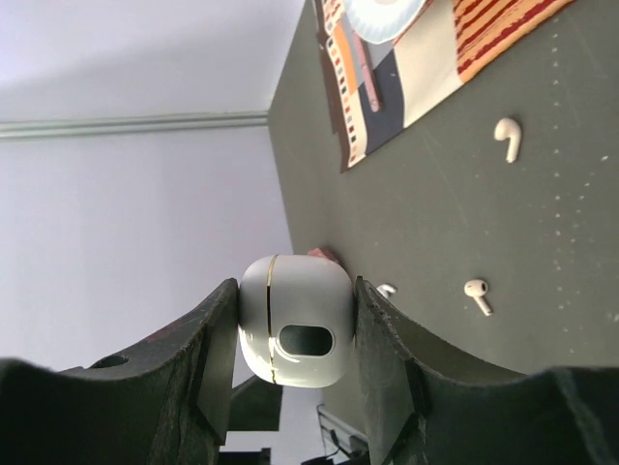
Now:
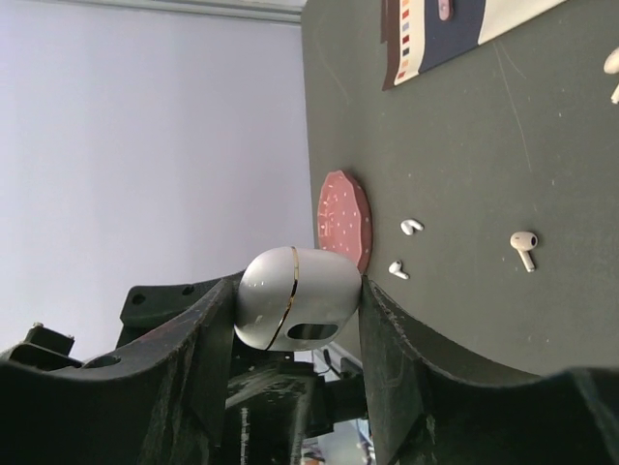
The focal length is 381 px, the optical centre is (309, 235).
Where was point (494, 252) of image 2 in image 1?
[457, 303]
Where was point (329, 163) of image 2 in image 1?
[308, 243]
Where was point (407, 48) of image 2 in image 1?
[354, 136]
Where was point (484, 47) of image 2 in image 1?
[410, 130]
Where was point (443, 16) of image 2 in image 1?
[374, 109]
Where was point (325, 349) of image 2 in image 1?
[332, 429]
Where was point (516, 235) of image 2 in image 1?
[469, 284]
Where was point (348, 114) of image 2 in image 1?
[317, 197]
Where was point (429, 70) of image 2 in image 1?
[373, 152]
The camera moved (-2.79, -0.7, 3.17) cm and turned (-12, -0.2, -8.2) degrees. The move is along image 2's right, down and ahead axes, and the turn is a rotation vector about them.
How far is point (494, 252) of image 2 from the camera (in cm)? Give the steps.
Same point in image 1: (457, 303)
Lens distortion: small
Corrected for the turn = (457, 303) rotated by (12, 0.2, 8.2) degrees = (450, 243)
Shift in x = 450 - 494 = -44 px
Pixels from centre = 450 - 309 = 141 px
Depth = (focal length * move right - pixels from centre * move ahead) / shift = (381 * (-2.79) - 141 * 3.17) / (-44) = (-1062.99 - 446.97) / (-44) = -1509.96 / (-44) = 34.3 cm
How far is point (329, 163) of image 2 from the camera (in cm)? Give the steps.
Same point in image 1: (308, 243)
Lens distortion: small
Corrected for the turn = (308, 243) rotated by (12, 0.2, 8.2) degrees = (314, 162)
Shift in x = 314 - 329 = -15 px
Pixels from centre = 314 - 309 = 5 px
Depth = (focal length * move right - pixels from centre * move ahead) / shift = (381 * (-2.79) - 5 * 3.17) / (-15) = (-1062.99 - 15.85) / (-15) = -1078.84 / (-15) = 71.9 cm
